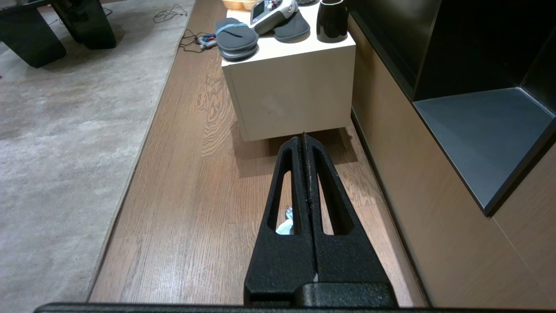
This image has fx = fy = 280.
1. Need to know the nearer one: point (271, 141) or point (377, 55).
point (377, 55)
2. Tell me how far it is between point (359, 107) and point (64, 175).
47.3 in
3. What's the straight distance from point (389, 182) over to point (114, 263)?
34.2 in
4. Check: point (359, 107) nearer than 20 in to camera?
nope
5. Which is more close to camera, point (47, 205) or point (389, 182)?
point (389, 182)
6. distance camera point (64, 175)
44.6 in
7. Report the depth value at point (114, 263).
33.5 in
